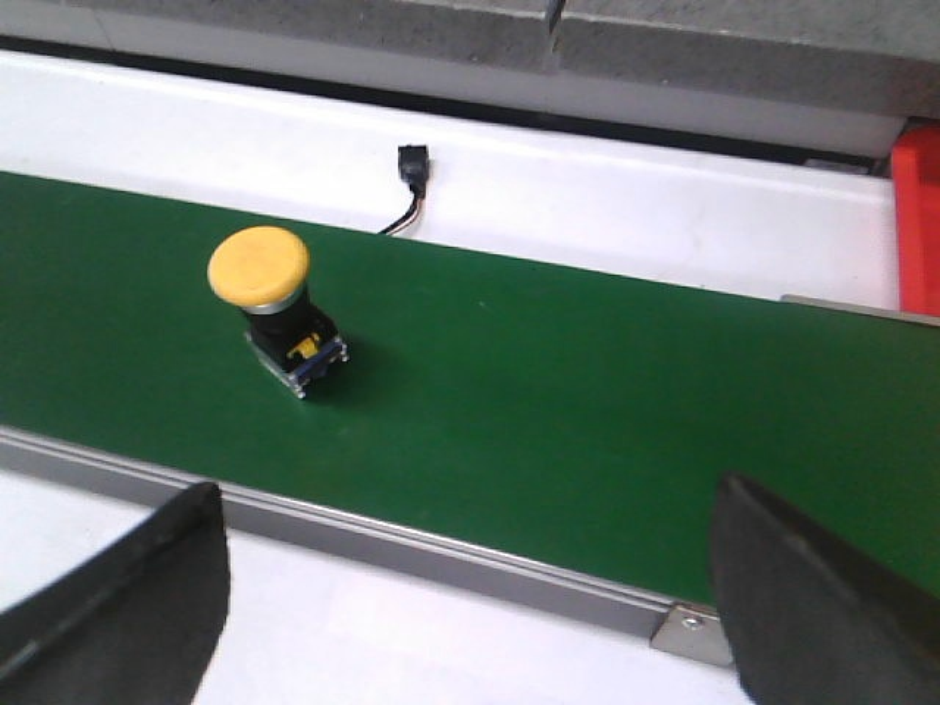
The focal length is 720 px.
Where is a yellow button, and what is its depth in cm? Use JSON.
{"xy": [259, 265], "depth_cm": 25.8}
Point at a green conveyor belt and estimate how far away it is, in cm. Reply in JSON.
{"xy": [552, 414], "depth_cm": 31.4}
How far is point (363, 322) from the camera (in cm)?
34.6
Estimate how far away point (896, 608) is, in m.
0.075
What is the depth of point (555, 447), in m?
0.305
